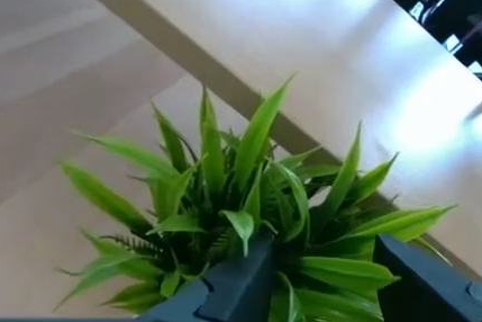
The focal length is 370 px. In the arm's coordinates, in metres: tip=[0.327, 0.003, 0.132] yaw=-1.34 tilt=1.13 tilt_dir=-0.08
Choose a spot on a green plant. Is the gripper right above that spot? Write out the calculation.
Green plant: pixel (229, 194)
Where the gripper would land: (322, 249)
Gap right in the image ≈ -0.028 m
Gap up in the image ≈ 0.018 m
Image right, in the arm's axes = (cos(yaw), sin(yaw)) = (cos(-1.34), sin(-1.34)) = (0.229, -0.973)
Image up, in the arm's axes = (-sin(yaw), cos(yaw)) = (0.973, 0.229)
Move = gap right · image right + gap up · image up = -0.028 · (0.229, -0.973) + 0.018 · (0.973, 0.229) = (0.011, 0.031) m
Goal = tip + move = (0.327, 0.003) + (0.011, 0.031) = (0.338, 0.034) m
Distance to move = √(0.011² + 0.031²) = 0.033 m
Lined up (within 0.02 m)? 0.033 ≥ 0.02, so no
